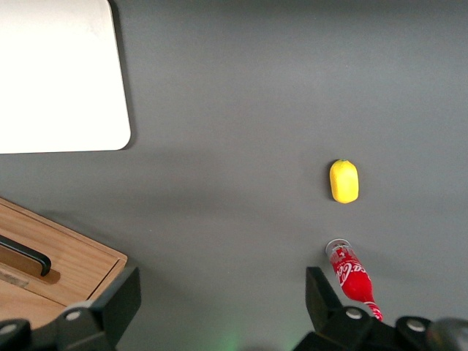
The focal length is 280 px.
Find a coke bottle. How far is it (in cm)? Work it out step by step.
Location: (352, 276)
Opposite edges: (341, 288), (368, 275)
Apparent size = sqrt((368 - 341)^2 + (288 - 275)^2) = 30 px
Actual size: about 5.1 cm
Depth = focal length * actual size / apparent size = 280 * 5.1 / 30 = 47.6 cm
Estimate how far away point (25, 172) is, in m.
0.556
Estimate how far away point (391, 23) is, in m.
0.455
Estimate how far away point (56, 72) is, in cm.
49.6
